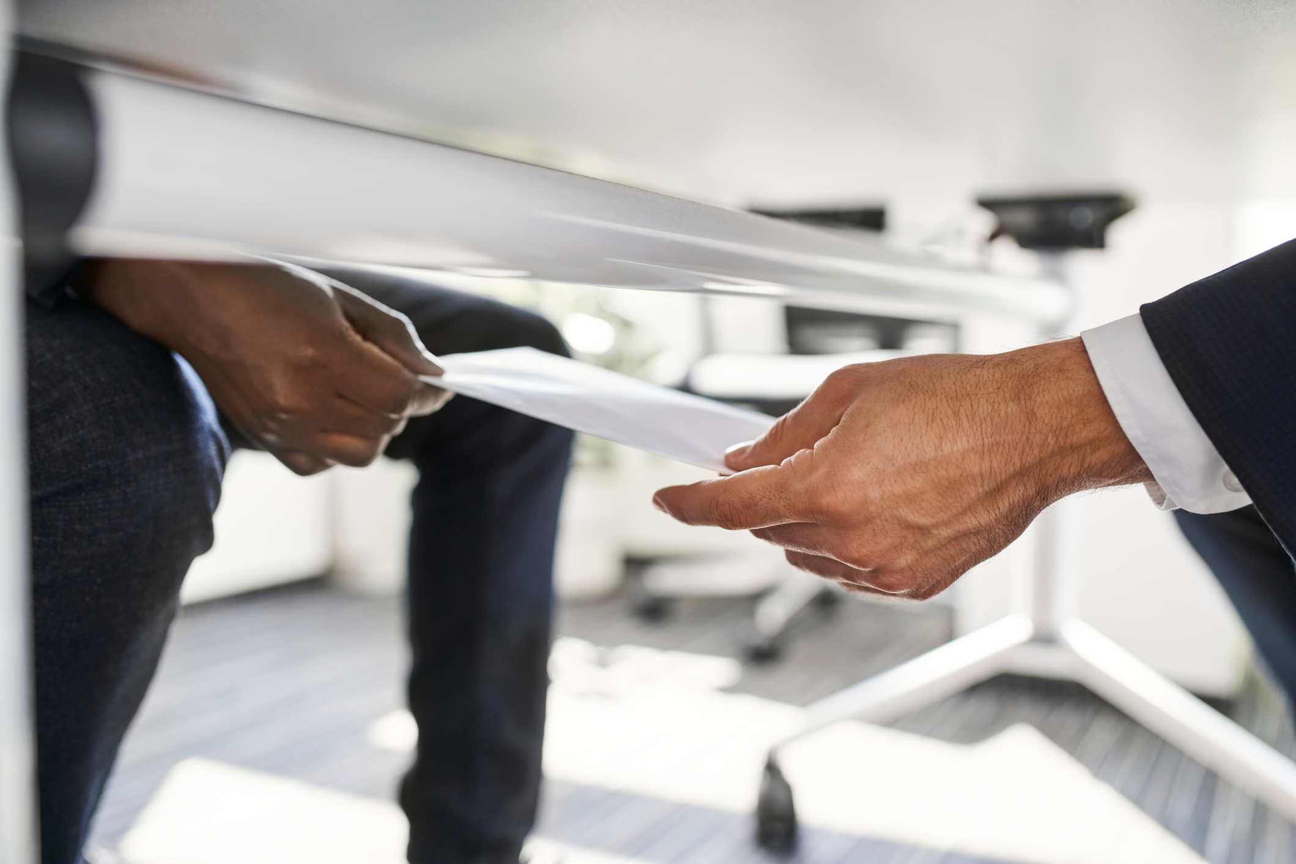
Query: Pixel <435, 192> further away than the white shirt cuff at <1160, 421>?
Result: No.
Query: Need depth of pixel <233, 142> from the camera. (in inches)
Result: ~12.7 in.
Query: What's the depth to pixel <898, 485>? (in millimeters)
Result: ~447 mm.
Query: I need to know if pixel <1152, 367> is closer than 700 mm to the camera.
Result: Yes.
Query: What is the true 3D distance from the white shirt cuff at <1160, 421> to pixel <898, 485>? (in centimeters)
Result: ~10.3 cm.
